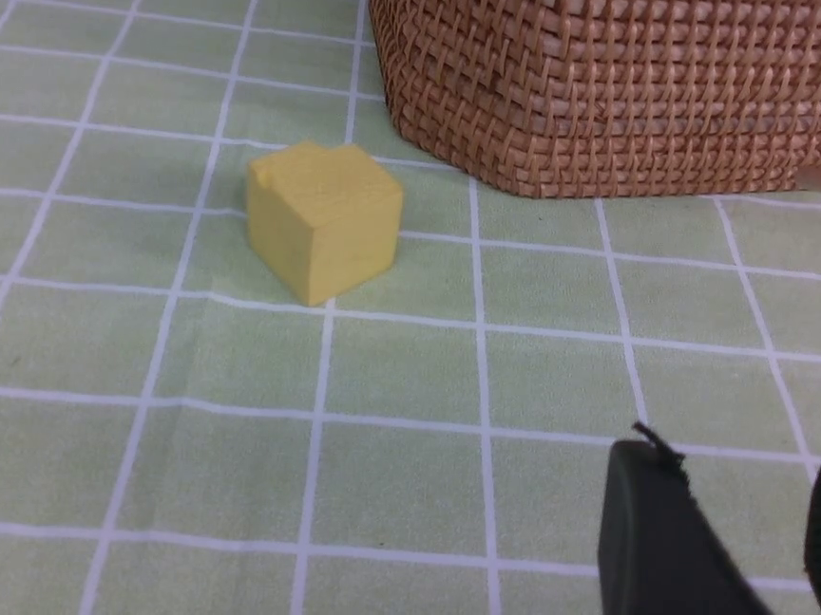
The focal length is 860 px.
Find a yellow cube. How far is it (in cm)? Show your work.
Position in the image: (322, 195)
Endpoints: (292, 146), (358, 284)
Span in the image = √((358 - 292)² + (284 - 146)²) = 153 px
Real span ≈ 4.8 cm
Depth = focal length · real span / span in the image = 860 · 4.8 / 153 = 27.0 cm
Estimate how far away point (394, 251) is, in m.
0.282
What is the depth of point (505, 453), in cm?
24.8
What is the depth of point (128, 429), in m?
0.234
